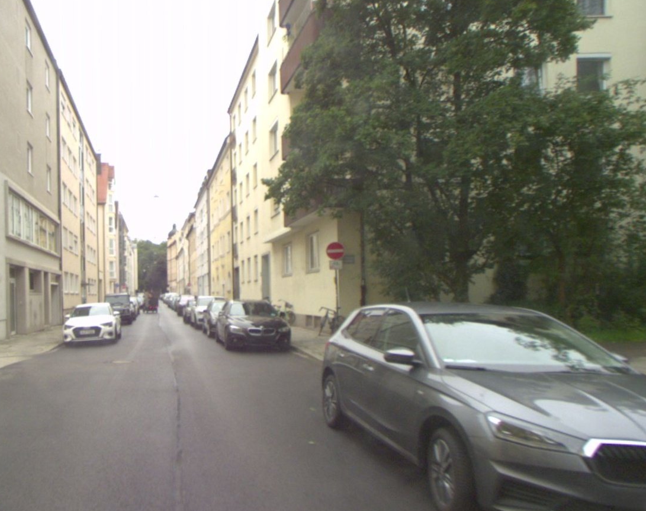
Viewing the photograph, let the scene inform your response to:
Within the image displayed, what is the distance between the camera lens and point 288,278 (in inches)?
1014

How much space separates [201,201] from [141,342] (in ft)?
176

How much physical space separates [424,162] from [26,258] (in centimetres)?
1551

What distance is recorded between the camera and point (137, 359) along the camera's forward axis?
12.8 metres

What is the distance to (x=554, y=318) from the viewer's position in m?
16.6

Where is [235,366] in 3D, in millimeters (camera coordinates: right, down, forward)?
(-2063, 2567, 12438)

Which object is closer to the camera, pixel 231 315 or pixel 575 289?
pixel 231 315

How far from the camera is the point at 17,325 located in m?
19.5

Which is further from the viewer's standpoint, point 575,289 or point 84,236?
point 84,236

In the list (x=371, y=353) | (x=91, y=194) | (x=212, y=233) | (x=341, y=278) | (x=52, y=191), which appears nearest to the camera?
(x=371, y=353)

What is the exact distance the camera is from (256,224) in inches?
1320

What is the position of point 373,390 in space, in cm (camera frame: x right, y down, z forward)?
(40, 120, 507)

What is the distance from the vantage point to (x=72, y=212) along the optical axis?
32.8m

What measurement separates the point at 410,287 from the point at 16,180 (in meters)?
15.3

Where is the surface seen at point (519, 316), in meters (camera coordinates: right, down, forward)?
(4.87, 1.70, 16.54)

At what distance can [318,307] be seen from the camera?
21265 millimetres

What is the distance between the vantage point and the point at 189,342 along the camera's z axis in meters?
18.3

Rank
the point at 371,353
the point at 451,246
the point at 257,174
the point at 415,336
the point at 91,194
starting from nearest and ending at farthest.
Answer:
the point at 415,336
the point at 371,353
the point at 451,246
the point at 257,174
the point at 91,194

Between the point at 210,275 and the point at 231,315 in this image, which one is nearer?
the point at 231,315

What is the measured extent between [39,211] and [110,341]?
10444 mm

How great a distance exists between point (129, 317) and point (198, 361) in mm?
19652

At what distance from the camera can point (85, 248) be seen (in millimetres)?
38715

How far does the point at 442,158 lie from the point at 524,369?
10338 mm
